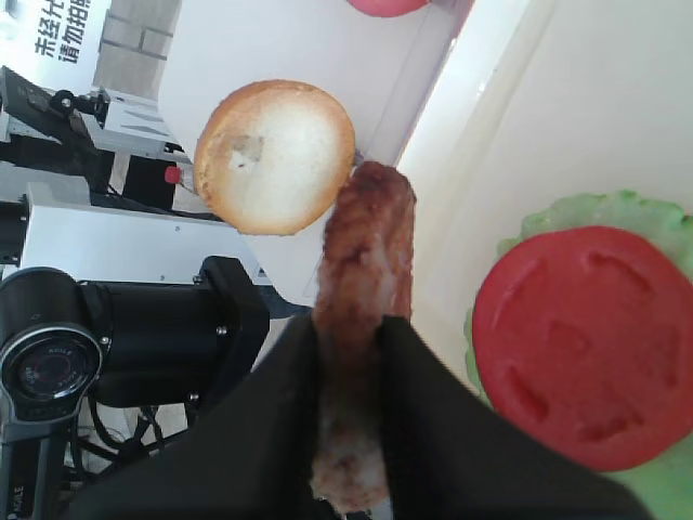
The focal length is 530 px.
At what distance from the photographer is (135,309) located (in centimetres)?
40.4

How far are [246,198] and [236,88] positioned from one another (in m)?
0.215

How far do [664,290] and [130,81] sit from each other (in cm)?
298.2

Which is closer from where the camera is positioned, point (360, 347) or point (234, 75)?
point (360, 347)

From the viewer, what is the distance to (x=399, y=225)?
124mm

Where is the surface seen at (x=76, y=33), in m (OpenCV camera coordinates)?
(-1.252, -0.960, 2.443)

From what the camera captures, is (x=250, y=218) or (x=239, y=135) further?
(x=250, y=218)

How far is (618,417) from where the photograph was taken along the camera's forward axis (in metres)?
0.170

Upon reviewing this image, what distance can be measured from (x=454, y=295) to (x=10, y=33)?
107.44 inches

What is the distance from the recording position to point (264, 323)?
0.432 meters

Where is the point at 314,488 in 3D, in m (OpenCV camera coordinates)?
(-0.007, 0.051, 0.110)

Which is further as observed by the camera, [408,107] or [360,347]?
[408,107]

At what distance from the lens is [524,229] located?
0.699 feet

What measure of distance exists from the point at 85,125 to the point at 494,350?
1.131 metres

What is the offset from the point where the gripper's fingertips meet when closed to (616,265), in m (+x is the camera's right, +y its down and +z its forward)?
(0.088, -0.017, 0.051)

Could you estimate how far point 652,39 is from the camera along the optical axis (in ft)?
0.656

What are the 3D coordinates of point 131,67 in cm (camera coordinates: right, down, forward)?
(-111.2, -89.2, 271.9)

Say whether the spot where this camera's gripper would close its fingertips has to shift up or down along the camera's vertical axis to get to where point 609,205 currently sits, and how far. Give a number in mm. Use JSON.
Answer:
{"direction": "up", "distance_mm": 38}

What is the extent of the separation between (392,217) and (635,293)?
0.096 m

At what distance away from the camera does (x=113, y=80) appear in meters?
2.698

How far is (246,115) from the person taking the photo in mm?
275

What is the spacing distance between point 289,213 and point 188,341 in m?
0.165

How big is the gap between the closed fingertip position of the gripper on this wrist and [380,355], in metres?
0.017

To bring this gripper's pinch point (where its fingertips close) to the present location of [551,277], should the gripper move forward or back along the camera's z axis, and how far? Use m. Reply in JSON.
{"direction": "forward", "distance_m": 0.068}

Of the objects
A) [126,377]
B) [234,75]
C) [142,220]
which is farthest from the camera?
[142,220]

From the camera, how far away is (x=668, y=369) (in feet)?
0.524

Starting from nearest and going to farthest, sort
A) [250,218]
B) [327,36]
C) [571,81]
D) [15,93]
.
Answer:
[571,81] < [250,218] < [327,36] < [15,93]
